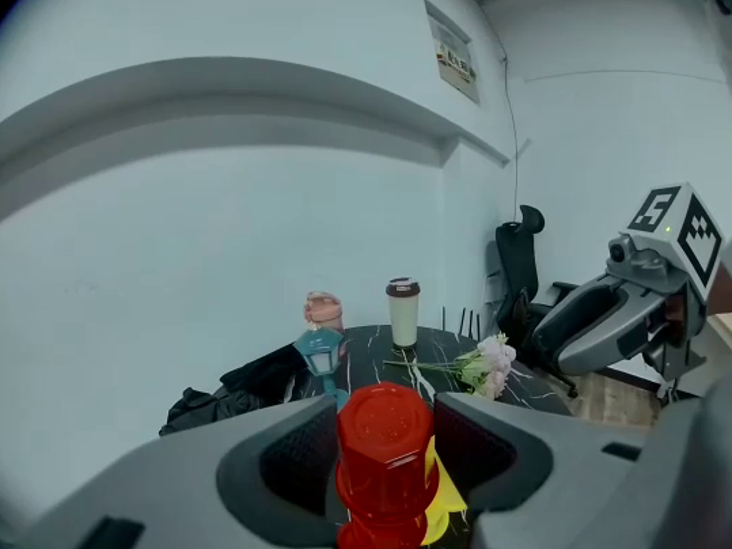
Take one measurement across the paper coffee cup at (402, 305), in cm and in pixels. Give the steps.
Physical size: about 19.4 cm
Opposite edges: (402, 277), (402, 347)
Size in pixels = 347 - 277 = 70 px
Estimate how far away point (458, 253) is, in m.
1.033
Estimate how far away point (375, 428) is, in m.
0.101
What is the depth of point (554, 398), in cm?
32.4
